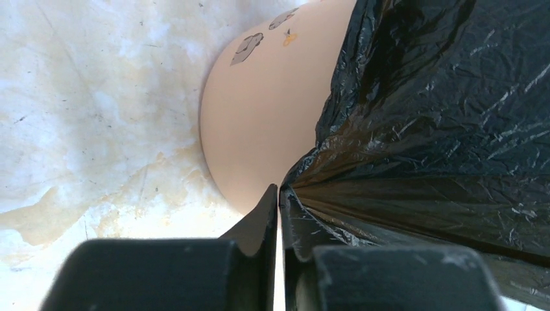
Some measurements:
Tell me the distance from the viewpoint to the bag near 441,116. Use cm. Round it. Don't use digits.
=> Eleven centimetres.
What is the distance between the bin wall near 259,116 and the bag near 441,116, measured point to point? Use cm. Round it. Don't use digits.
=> Eleven centimetres.
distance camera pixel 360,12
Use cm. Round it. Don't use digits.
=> Thirteen centimetres.
